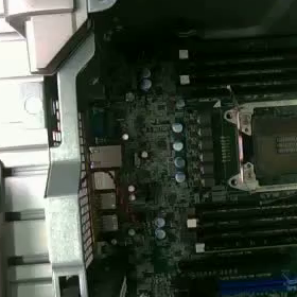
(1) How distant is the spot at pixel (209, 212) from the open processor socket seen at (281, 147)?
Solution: They're about 8.2 cm apart.
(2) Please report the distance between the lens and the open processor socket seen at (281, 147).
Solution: That's 34.8 cm.
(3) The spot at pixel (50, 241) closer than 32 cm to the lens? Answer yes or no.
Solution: Yes.
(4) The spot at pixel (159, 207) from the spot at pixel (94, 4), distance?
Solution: Best guess: 19.2 cm.
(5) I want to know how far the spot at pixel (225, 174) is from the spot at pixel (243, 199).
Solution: My estimate is 2.6 cm.
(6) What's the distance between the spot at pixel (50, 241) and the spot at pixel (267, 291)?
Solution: The distance is about 22.1 cm.
